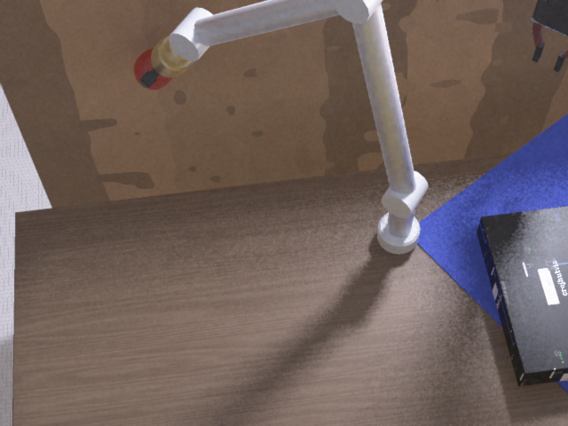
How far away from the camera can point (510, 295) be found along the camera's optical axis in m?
1.612

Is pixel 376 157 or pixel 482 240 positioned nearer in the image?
pixel 482 240

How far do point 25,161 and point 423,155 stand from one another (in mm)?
1319

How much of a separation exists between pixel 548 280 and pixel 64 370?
81.6cm

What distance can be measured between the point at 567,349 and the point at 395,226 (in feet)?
1.128

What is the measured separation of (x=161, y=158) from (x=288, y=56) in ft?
1.316

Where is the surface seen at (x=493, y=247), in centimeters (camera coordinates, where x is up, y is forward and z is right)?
(-5.8, 166.1, 35.4)

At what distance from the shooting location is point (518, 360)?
1568 mm

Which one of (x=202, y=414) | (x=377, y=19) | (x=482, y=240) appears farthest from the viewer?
(x=482, y=240)

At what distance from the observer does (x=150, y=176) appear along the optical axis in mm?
2159

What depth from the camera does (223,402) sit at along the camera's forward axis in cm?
158.6

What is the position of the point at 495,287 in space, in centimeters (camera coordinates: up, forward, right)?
(-12.7, 165.5, 35.8)

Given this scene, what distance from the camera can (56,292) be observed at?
1.695 meters

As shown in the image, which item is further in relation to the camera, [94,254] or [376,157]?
[376,157]

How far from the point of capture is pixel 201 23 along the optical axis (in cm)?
145.7

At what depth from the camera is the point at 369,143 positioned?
216.3 centimetres

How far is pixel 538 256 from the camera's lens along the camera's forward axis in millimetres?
1649

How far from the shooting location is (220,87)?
193.1cm

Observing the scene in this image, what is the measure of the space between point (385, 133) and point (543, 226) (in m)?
0.384

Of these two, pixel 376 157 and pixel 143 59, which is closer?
pixel 143 59

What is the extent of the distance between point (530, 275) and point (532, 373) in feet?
0.569

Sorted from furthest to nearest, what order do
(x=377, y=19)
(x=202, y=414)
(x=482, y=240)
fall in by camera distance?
1. (x=482, y=240)
2. (x=202, y=414)
3. (x=377, y=19)

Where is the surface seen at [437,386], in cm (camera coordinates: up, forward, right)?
(-28.2, 159.4, 25.1)
